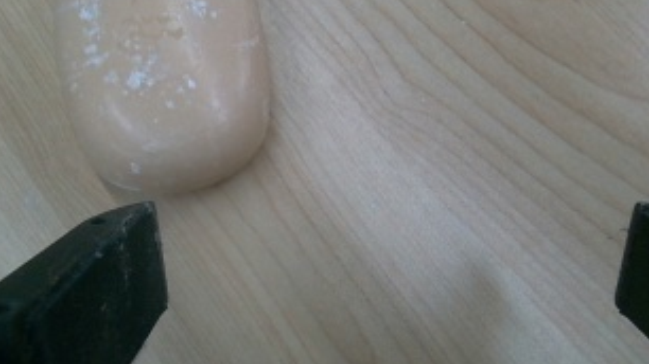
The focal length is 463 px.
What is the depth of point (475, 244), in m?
0.136
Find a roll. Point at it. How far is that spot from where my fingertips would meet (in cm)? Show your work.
Where the fingertips would meet: at (389, 218), depth ≈ 11.2 cm
Roll: at (162, 60), depth ≈ 11.8 cm
Ahead = object depth - fingertip depth = 11.8 - 11.2 = 0.6 cm
Right of the fingertips ≈ -5.8 cm
Down from the fingertips ≈ -4.1 cm
Total distance = sqrt(ahead^2 + right^2 + down^2) = sqrt(0.6^2 + (-5.8)^2 + (-4.1)^2) = 7.1 cm
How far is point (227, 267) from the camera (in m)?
0.133
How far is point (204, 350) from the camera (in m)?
0.127
